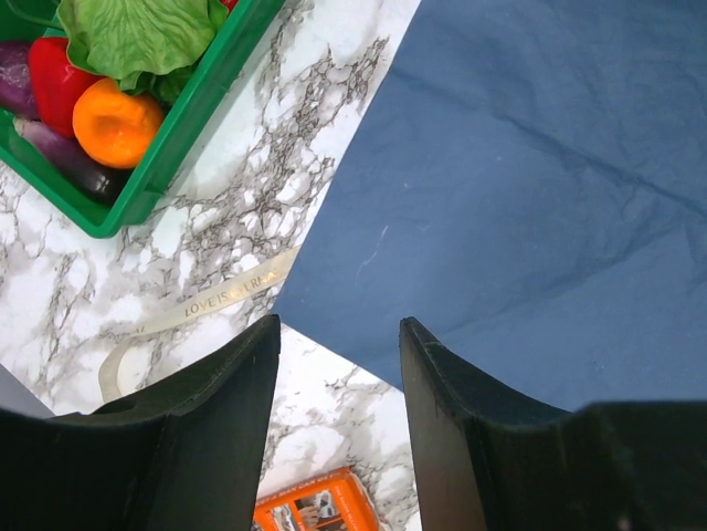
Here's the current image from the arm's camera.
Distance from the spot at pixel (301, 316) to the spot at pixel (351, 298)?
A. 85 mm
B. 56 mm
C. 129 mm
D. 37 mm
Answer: B
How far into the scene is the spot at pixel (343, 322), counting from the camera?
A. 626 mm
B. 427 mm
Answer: B
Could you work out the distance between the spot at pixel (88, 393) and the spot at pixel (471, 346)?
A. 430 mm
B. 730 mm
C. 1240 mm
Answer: A
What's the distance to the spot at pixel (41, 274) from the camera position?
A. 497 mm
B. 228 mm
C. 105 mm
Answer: A
